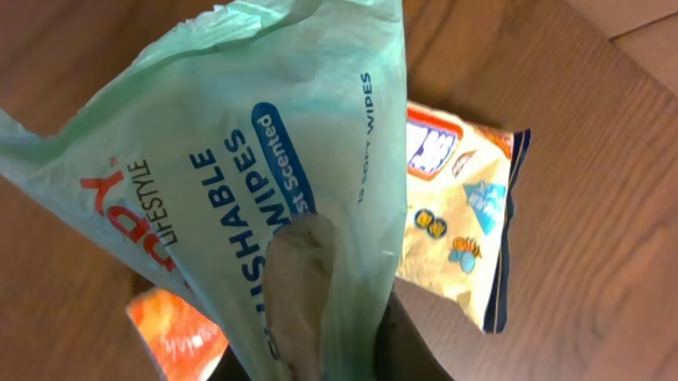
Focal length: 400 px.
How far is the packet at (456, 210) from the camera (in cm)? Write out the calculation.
Real size ~ 9.4 cm
Endpoints: (446, 296), (468, 124)
Size in pixels = sqrt((468 - 446)**2 + (296 - 124)**2) = 173 px
Depth = focal length * real size / size in pixels = 400 * 9.4 / 173 = 21.7 cm
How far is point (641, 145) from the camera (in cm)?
30.0
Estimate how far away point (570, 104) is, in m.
0.29
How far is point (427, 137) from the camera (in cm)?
21.1
